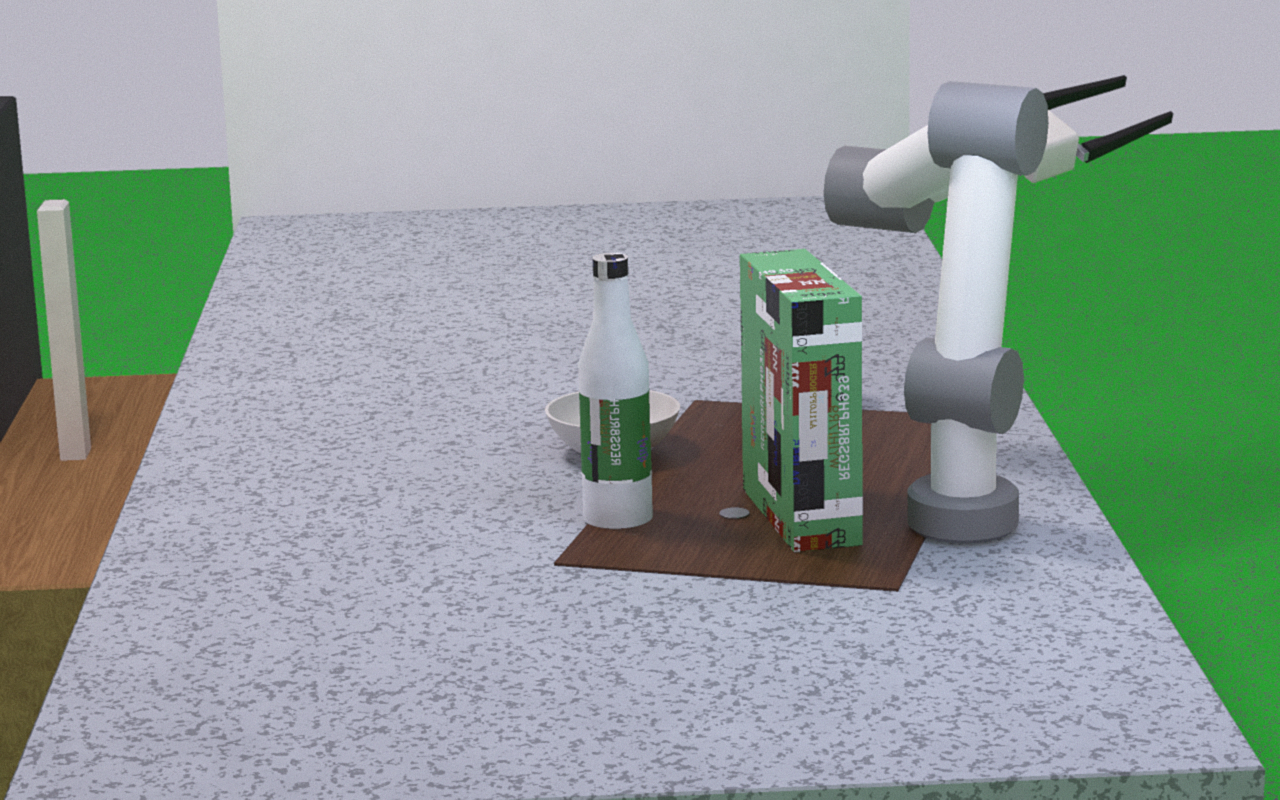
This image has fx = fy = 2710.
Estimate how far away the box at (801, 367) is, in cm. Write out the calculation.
Physical size ≈ 26.5 cm
Edges: (801, 249), (801, 551)
Size in pixels = 551 − 249 = 302 px
Distance = focal length × physical size / size in pixels = 2710 × 26.5 / 302 = 237.8 cm
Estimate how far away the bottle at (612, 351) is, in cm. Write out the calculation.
Physical size ≈ 23.7 cm
Edges: (609, 253), (618, 527)
Size in pixels = √((618 − 609)² + (527 − 253)²) = 274 px
Distance = focal length × physical size / size in pixels = 2710 × 23.7 / 274 = 234.4 cm
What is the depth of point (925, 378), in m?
2.24
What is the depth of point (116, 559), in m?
2.28
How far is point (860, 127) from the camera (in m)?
3.49
